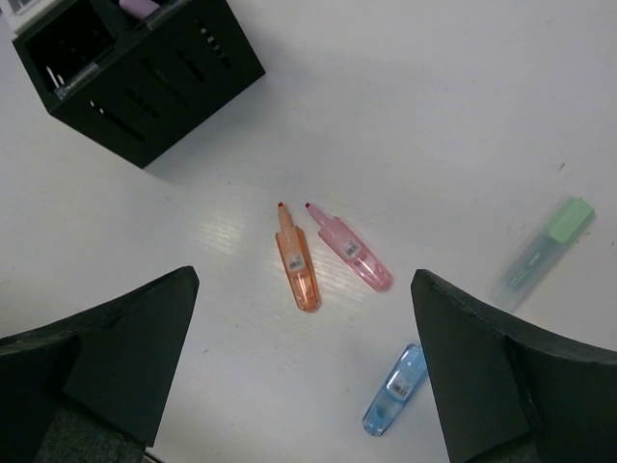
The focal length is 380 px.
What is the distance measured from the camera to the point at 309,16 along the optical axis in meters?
0.452

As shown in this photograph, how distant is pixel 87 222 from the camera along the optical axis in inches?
17.71

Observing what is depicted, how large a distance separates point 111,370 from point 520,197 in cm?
35.5

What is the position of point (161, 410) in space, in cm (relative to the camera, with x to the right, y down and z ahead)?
(-5.0, 5.8, 12.0)

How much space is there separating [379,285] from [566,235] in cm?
16.4

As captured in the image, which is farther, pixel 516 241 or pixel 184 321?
pixel 516 241

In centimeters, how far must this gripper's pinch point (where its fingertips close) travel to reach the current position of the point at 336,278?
22.1

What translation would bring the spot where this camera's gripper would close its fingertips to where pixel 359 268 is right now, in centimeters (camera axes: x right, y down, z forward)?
(4.5, 1.8, 20.7)

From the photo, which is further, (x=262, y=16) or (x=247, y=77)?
(x=262, y=16)

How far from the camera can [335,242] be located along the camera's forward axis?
0.364 m

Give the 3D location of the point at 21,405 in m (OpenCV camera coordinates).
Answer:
(-0.050, 0.030, 0.064)

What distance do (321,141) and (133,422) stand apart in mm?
344

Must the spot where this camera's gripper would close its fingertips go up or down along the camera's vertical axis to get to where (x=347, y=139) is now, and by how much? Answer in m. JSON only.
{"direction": "up", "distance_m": 0.114}

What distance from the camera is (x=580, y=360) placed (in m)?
0.060

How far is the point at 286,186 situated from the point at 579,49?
1.057ft

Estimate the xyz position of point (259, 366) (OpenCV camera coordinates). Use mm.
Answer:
(-55, 132, 363)

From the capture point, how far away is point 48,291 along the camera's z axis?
438 mm

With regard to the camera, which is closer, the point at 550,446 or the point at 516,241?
the point at 550,446

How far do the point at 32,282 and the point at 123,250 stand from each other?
5.01 inches

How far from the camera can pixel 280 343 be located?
0.363m

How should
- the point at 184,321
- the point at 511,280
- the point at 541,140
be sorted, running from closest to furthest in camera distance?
the point at 184,321 → the point at 511,280 → the point at 541,140

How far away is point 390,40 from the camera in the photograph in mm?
419

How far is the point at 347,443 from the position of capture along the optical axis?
1.080 ft

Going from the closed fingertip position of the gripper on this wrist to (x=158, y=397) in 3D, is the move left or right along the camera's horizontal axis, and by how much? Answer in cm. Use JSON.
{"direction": "left", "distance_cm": 4.4}

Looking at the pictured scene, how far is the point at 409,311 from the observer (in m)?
0.344

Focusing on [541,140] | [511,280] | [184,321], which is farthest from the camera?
[541,140]

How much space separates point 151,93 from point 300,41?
18.3 centimetres
